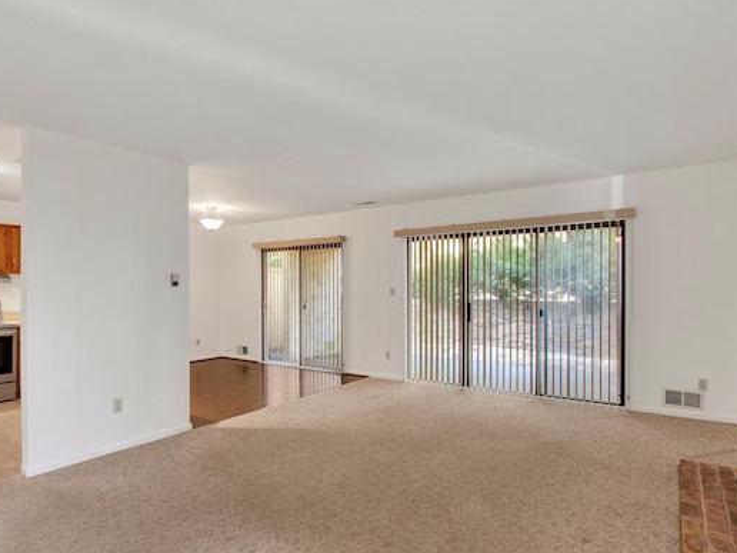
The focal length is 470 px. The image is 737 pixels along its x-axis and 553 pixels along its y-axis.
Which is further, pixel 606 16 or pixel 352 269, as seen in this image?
pixel 352 269

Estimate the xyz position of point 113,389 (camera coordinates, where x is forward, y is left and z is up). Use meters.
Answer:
(3.69, 2.05, -0.91)

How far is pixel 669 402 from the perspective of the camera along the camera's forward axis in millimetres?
4856

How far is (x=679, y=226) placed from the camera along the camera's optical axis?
4807mm

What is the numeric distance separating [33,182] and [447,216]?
4517 millimetres

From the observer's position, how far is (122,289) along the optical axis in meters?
3.77

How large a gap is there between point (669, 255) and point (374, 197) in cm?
324

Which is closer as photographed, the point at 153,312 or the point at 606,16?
the point at 606,16

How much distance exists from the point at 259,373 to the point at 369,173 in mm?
3853

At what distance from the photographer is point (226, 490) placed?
2998 mm

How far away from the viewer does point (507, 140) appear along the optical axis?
12.3ft

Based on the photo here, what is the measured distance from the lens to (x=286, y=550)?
2.33m

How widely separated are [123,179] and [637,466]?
4.52 m

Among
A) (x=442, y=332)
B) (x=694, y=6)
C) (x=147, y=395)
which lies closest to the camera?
(x=694, y=6)

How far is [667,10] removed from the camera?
81.1 inches

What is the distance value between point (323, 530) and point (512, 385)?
3.71 metres

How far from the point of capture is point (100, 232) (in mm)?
3628

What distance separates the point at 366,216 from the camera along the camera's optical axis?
6.95 meters

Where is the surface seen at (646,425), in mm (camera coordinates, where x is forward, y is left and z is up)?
(4479, -2563, -1379)

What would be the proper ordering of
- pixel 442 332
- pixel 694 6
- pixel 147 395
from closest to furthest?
pixel 694 6 → pixel 147 395 → pixel 442 332

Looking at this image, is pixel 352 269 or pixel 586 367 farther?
pixel 352 269

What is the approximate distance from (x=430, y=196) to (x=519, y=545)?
432cm

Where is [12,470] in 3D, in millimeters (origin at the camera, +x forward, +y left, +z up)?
(3273, 2587, -1410)
